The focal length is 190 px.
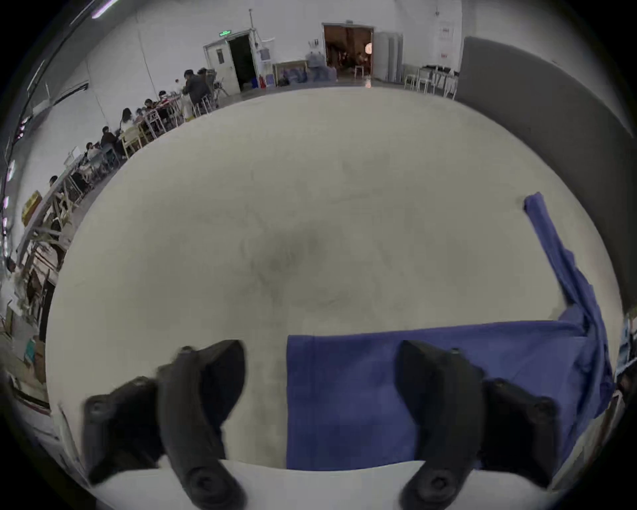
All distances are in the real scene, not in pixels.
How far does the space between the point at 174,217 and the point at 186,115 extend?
451.3 centimetres

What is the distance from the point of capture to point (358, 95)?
554 mm

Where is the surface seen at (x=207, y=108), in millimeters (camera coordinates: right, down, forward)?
(-2583, -3424, 2996)

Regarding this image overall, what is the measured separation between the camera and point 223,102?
12.027 feet

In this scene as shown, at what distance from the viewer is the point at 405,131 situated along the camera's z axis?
0.371 metres

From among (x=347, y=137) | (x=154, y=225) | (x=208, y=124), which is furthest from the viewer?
(x=208, y=124)

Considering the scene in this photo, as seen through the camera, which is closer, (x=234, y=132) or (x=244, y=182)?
(x=244, y=182)

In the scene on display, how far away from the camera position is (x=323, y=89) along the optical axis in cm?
65.2

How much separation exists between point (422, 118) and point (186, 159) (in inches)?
26.74

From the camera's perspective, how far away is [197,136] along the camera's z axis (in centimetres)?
45.9

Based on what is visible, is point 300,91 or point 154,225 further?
point 300,91

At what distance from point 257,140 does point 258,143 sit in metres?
0.021

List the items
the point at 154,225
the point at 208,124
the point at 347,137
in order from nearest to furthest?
the point at 154,225 < the point at 347,137 < the point at 208,124

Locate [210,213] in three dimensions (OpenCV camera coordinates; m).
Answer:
(-0.185, -0.071, 0.283)

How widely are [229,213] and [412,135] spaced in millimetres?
444

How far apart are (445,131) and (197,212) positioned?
0.657 meters

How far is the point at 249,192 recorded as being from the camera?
29.7 cm

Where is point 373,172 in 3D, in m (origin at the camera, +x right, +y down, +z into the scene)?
(0.096, -0.146, 0.303)

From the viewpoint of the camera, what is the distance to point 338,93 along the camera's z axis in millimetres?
585

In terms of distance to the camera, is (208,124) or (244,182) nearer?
(244,182)

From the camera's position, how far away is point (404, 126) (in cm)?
38.8

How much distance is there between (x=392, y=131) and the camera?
0.369 metres

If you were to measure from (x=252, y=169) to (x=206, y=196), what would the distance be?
9.9 cm
